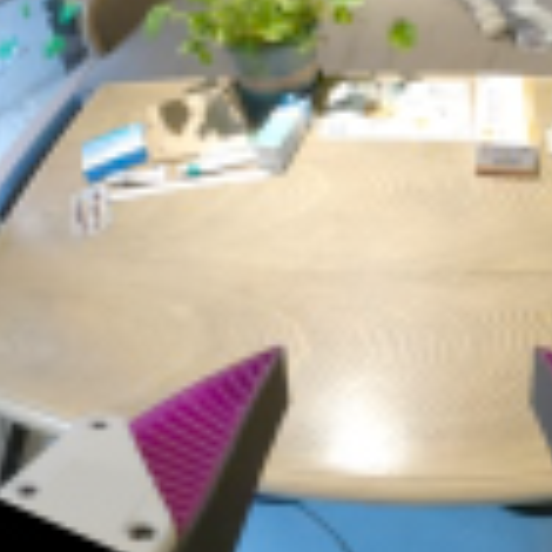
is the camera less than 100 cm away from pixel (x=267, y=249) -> yep
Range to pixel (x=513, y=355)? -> 44.2 cm
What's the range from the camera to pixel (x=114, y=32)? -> 141.7 cm
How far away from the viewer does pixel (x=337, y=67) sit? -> 119.2 cm
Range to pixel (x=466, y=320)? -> 47.6 cm
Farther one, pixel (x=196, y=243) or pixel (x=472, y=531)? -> pixel (x=472, y=531)
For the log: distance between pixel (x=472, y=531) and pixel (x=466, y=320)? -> 75.2 cm
